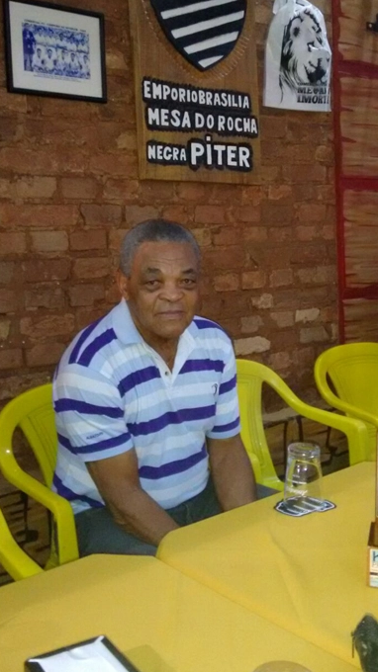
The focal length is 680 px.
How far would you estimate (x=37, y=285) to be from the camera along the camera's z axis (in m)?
2.54

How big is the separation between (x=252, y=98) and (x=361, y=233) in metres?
0.97

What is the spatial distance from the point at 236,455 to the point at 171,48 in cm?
169

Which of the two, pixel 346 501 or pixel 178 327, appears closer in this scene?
pixel 346 501

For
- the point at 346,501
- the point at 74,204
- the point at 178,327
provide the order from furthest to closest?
1. the point at 74,204
2. the point at 178,327
3. the point at 346,501

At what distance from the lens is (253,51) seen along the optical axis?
306 cm

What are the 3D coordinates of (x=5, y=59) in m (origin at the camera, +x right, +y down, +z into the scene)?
(-0.65, -0.98, 2.37)

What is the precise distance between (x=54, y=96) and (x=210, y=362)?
3.82ft

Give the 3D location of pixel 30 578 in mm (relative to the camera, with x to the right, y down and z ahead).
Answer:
(-308, 470, 1356)

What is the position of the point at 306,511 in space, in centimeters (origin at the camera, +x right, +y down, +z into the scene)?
(27, 41, 162)

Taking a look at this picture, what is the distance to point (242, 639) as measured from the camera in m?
1.12

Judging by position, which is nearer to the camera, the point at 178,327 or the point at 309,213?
the point at 178,327

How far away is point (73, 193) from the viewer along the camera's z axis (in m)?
2.58

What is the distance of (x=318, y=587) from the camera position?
1.27 meters

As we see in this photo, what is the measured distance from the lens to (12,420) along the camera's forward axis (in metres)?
2.30

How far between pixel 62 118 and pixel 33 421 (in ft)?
3.69

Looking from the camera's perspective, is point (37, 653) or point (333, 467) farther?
point (333, 467)

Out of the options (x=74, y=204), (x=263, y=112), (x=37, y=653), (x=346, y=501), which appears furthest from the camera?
(x=263, y=112)

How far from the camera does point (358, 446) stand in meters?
2.73

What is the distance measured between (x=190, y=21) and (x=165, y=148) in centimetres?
57

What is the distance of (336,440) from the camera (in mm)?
3580

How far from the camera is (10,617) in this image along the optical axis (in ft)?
3.96

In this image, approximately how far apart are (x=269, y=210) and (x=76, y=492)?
1716mm
